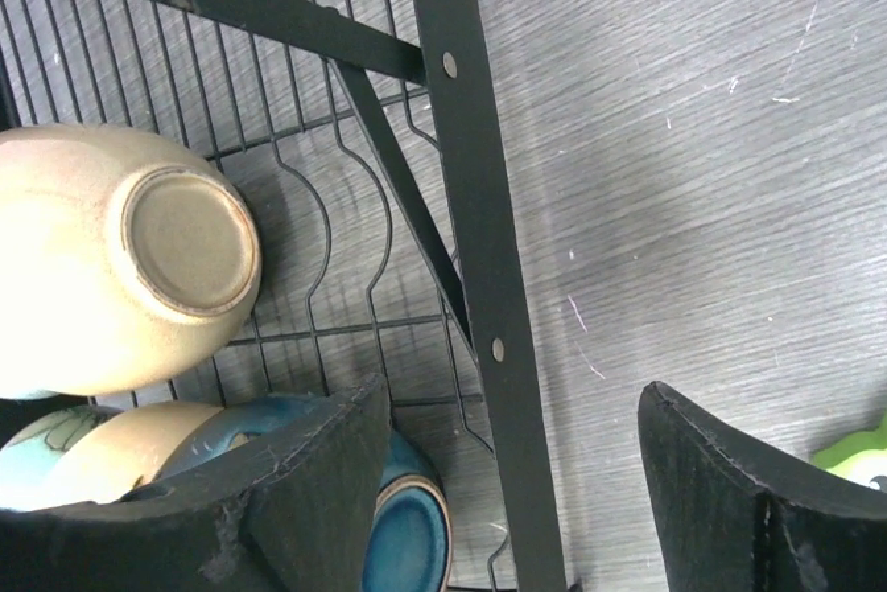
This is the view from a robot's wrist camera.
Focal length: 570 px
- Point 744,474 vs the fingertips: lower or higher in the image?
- lower
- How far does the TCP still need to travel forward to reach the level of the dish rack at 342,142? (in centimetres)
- approx. 15.4 centimetres
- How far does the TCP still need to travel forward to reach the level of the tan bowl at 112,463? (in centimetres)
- approx. 1.8 centimetres
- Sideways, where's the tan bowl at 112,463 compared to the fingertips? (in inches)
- left 6.1 inches
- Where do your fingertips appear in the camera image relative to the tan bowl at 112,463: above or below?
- above
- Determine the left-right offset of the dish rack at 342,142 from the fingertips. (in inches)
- left 3.2 inches
